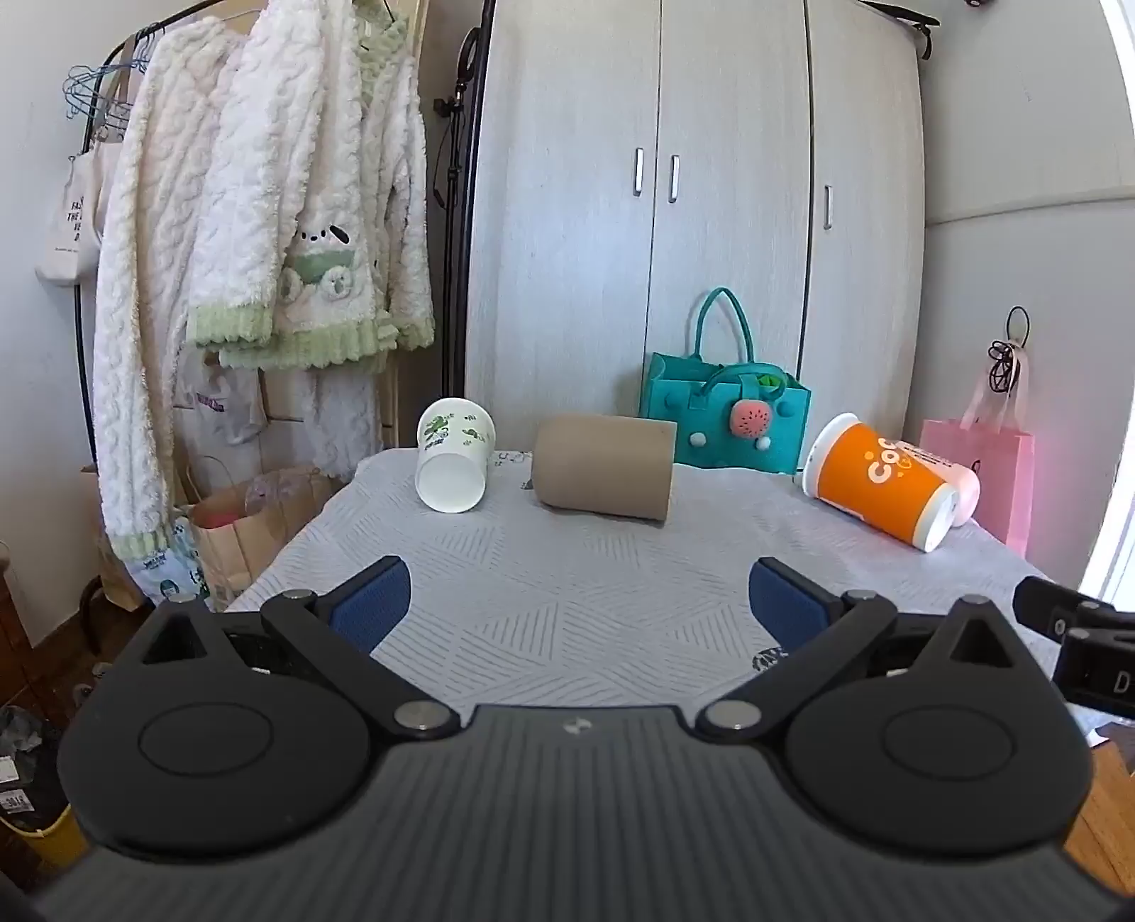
Question: Which of the orange cup at x=853, y=469 or the white cup at x=455, y=430 would a right-to-left scan of the image pass over first? Answer in JSON.
Answer: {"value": "the orange cup"}

Question: After rotating the image 180 degrees, does the white cup at x=455, y=430 appear to the left of the orange cup at x=853, y=469? Answer in JSON.
Answer: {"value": "no"}

